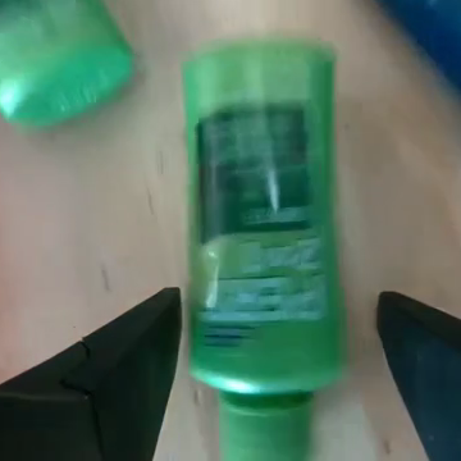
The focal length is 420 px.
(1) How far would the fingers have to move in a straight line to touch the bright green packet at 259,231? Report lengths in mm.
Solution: 29 mm.
